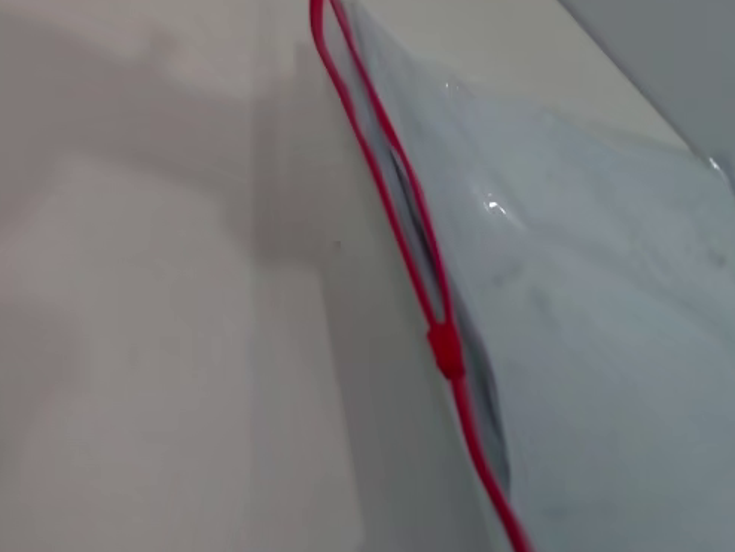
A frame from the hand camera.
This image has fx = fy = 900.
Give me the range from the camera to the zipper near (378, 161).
Roughly 35.3 cm.
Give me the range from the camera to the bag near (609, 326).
Roughly 34.9 cm.
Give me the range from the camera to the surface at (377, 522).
Roughly 26.1 cm.
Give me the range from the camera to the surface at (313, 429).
Roughly 27.2 cm.
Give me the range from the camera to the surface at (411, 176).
Roughly 35.4 cm.
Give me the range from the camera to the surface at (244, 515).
Roughly 24.8 cm.
